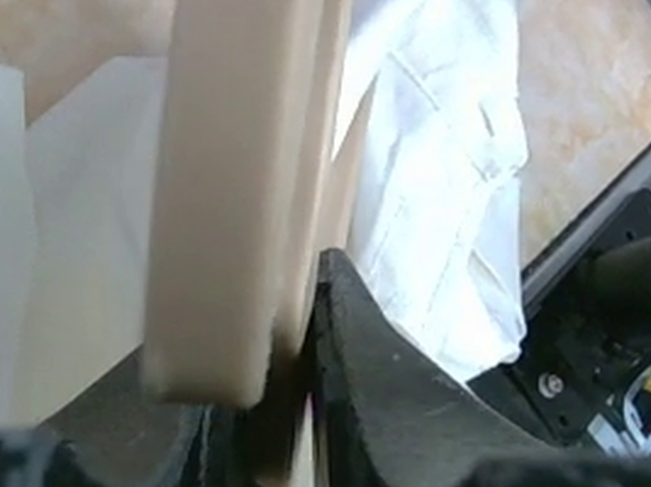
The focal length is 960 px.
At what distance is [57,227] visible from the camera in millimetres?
404

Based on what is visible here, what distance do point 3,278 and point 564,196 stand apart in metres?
0.366

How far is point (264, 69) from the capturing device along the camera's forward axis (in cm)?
6.2

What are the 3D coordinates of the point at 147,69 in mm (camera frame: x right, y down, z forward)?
(-86, -84, 451)

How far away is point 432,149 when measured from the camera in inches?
11.51

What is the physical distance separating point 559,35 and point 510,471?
2.165 feet

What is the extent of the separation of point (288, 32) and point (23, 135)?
1.206ft

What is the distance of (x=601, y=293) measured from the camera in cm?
55.3

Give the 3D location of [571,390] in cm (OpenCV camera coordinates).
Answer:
(13.7, 8.1, 54.7)

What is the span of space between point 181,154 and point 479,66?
25.1 cm

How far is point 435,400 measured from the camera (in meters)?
0.090

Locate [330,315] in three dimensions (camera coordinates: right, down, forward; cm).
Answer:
(0.0, 0.8, 11.4)

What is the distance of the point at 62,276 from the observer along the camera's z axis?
0.400 metres

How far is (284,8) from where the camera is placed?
61 millimetres

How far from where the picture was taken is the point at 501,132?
30.8 centimetres

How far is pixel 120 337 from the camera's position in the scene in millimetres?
409
